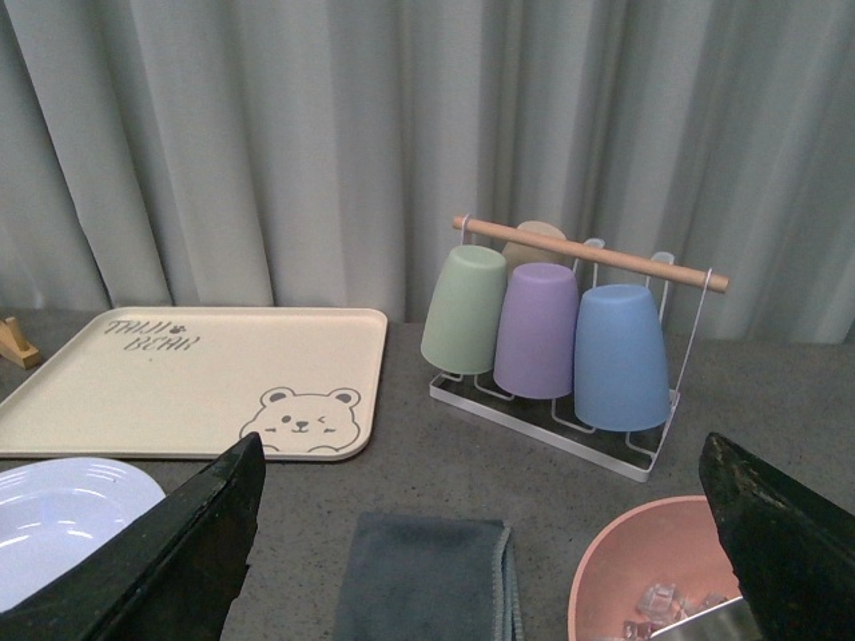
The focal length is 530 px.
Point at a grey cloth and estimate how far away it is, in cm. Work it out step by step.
Pixel: (424, 576)
Edges: (344, 576), (516, 576)
Span in pixels = 516 - 344 = 172 px
Actual span: about 12.2 cm
Depth = focal length * actual span / span in pixels = 530 * 12.2 / 172 = 37.6 cm
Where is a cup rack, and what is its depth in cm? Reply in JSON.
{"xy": [548, 434], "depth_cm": 50.0}
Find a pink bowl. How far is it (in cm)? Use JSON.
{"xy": [641, 573], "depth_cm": 32.1}
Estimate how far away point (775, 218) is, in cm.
61.3
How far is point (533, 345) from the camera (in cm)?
45.2
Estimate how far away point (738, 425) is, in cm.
52.9
